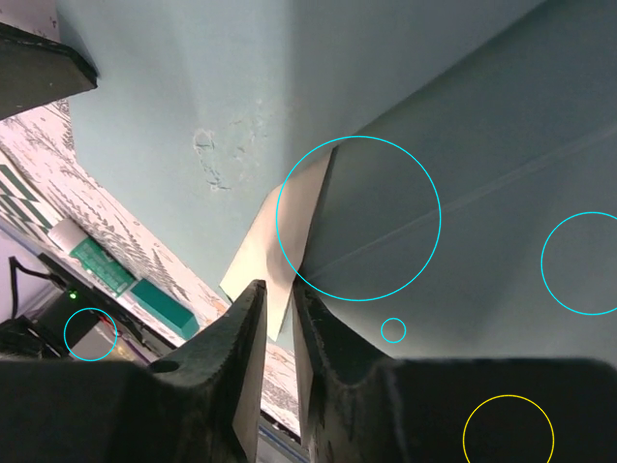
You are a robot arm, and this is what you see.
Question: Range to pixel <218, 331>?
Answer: about 9.3 cm

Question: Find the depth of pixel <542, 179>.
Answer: about 7.1 cm

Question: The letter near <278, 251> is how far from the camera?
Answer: about 13.6 cm

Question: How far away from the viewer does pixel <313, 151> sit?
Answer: about 9.8 cm

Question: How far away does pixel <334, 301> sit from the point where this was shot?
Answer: about 14.2 cm

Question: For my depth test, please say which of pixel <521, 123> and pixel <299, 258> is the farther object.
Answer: pixel <299, 258>

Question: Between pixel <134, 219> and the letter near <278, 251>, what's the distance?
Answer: about 11.2 cm

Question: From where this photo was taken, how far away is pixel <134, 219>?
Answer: about 21.3 cm

